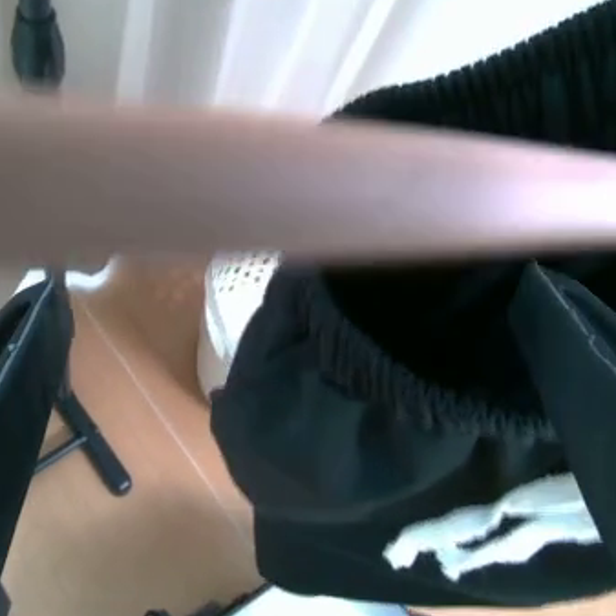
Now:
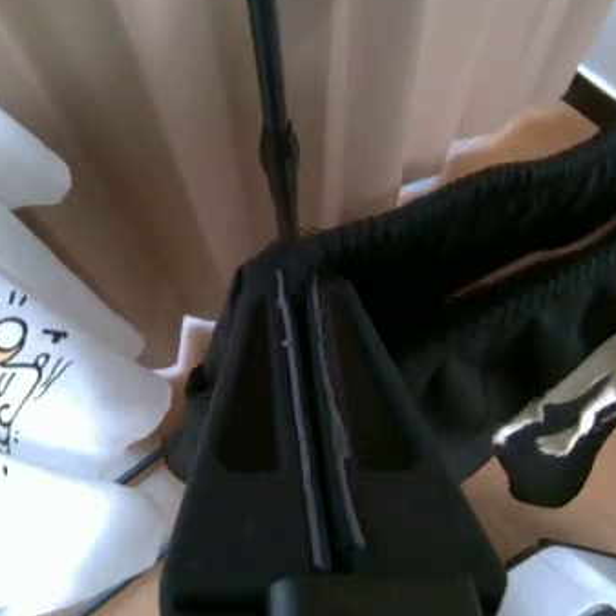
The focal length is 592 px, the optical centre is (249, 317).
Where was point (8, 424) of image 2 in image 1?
out of view
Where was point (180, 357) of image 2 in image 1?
out of view
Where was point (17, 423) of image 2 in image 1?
out of view
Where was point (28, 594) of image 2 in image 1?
out of view
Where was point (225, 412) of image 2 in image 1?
on the gripper
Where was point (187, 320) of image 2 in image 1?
out of view
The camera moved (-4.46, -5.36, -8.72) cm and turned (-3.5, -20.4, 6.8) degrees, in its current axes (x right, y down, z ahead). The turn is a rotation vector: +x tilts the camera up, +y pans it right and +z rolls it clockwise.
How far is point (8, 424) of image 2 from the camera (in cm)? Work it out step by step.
Same point in image 1: out of view, so can't triangulate
Depth ≈ 59.7 cm
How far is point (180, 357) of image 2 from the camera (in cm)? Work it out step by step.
Same point in image 1: out of view, so can't triangulate
Depth ≈ 122.6 cm
